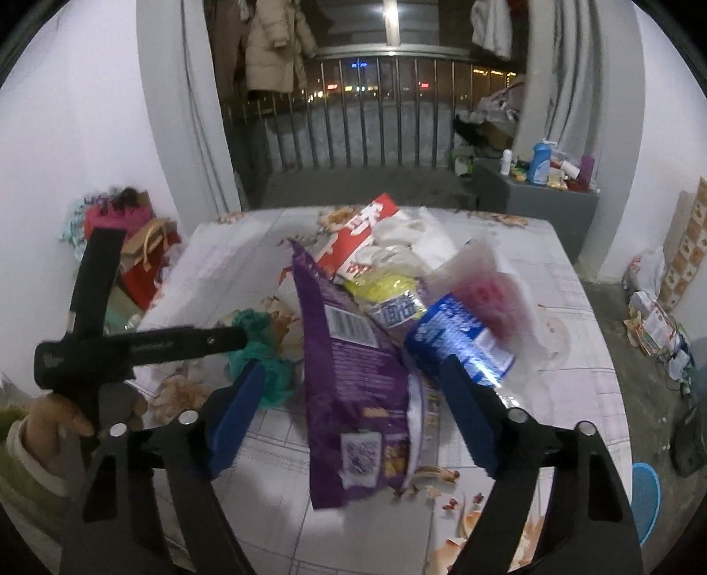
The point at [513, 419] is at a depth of 2.7 inches.
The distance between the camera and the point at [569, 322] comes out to 10.5 inches.
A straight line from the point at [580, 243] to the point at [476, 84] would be 60.5 inches long.
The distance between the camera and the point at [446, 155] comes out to 82.7 inches.
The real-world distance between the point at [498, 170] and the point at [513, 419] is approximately 45.9 inches.
